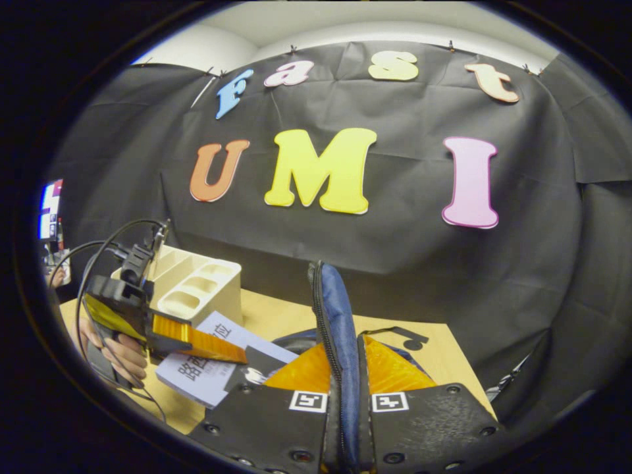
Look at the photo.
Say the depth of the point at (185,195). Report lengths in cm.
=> Roughly 87.7 cm.
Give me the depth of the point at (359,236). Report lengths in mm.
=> Roughly 585 mm.
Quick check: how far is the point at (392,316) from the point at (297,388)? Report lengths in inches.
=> Roughly 24.0 in.
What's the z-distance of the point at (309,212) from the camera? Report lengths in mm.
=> Roughly 651 mm.
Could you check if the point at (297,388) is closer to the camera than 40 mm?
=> No.
